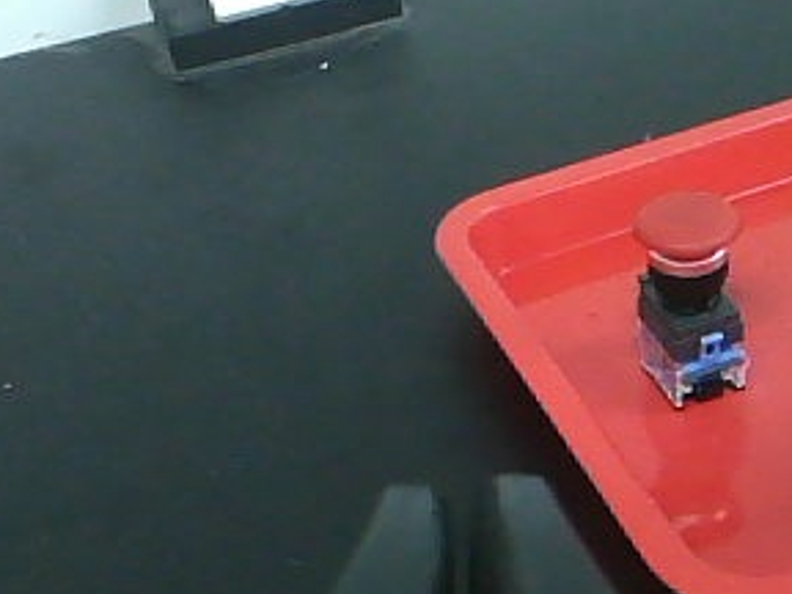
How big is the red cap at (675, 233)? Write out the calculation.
True size ≈ 3.5 cm
Edge pixels: (636, 233), (735, 233)
Size in pixels = 735 - 636 = 99 px
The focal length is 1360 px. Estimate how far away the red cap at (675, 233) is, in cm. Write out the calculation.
Distance from the camera = focal length * true size / size in pixels = 1360 * 3.5 / 99 = 48.1 cm
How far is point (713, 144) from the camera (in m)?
0.622
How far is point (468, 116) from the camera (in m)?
0.737
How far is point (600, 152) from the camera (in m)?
0.689
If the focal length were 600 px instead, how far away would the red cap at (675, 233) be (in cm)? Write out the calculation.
Distance from the camera = focal length * true size / size in pixels = 600 * 3.5 / 99 = 21.2 cm
